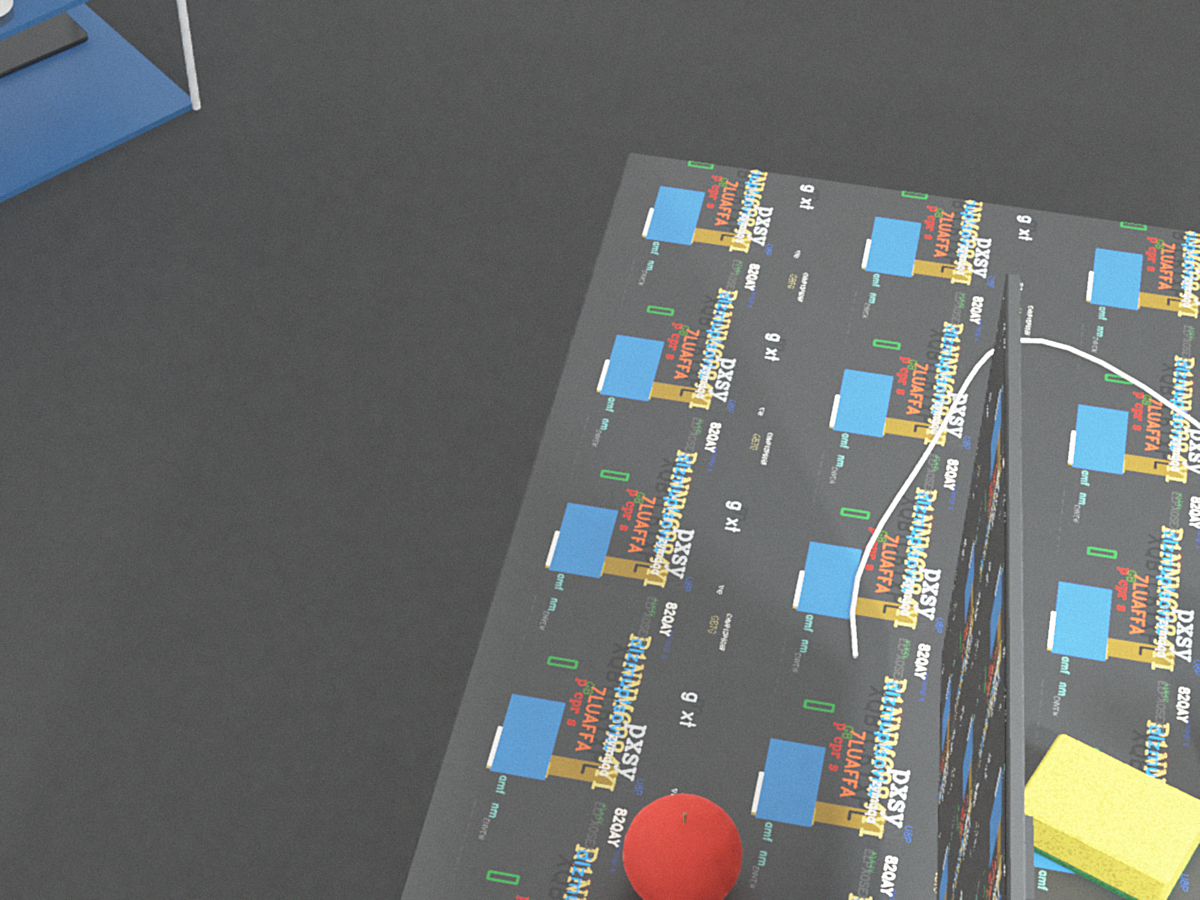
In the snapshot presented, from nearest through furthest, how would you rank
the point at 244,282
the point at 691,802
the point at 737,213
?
the point at 691,802 → the point at 737,213 → the point at 244,282

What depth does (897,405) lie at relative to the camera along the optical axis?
2.002 metres

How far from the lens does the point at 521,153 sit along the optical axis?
3206 mm

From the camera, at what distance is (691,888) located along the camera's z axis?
1634 millimetres

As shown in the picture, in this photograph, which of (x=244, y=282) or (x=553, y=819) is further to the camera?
(x=244, y=282)

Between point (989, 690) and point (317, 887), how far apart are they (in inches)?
49.14

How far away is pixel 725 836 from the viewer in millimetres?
1646

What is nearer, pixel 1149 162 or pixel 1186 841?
pixel 1186 841

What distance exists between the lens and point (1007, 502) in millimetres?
1340

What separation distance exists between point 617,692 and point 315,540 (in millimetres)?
1012

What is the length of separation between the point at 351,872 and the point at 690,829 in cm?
90.0

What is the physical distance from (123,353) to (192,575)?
1.180 feet

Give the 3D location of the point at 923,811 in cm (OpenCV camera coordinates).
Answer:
(22.3, 25.0, 173.7)

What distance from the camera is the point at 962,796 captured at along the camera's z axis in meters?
1.459

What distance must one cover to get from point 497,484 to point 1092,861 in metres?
1.243

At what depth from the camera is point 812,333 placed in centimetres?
205.7

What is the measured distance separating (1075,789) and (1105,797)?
20 millimetres

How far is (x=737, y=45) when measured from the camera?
3.359m

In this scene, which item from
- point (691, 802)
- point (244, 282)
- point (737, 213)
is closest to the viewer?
point (691, 802)

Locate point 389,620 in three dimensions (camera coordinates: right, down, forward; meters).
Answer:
(-0.225, 0.182, 2.685)

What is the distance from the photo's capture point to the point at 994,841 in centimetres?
125.4

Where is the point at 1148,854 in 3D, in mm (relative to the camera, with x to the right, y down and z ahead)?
(363, 268, 1667)
